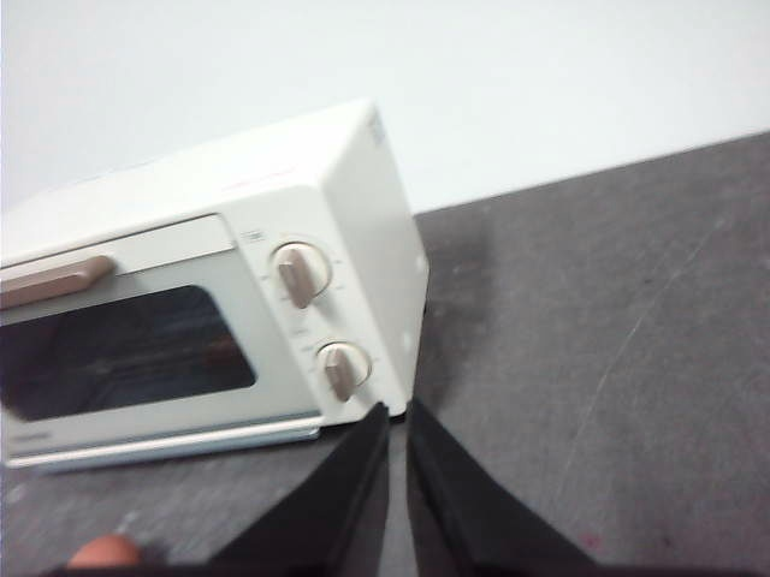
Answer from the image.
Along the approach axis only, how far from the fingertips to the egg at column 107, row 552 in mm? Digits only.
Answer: 148
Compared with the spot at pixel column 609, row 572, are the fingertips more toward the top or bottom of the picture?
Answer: top
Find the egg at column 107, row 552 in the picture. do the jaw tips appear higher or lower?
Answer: higher
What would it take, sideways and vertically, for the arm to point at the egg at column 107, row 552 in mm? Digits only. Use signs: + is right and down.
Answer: (-176, 200)
